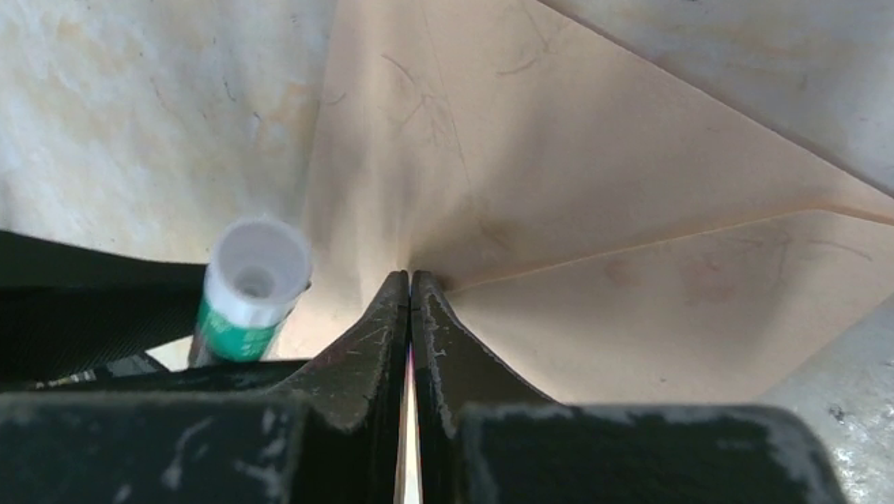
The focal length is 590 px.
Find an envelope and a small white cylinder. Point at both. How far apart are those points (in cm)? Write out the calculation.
Envelope: at (655, 249), depth ≈ 10.7 cm
Small white cylinder: at (257, 273), depth ≈ 11.3 cm
Difference in the image plane ≈ 7.4 cm
Depth difference = 11.3 - 10.7 = 0.6 cm
Distance = sqrt(difference in the image plane^2 + depth difference^2) = sqrt(7.4^2 + 0.6^2) = 7.4 cm
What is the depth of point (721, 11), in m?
0.086
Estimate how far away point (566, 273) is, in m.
0.122
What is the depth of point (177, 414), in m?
0.033
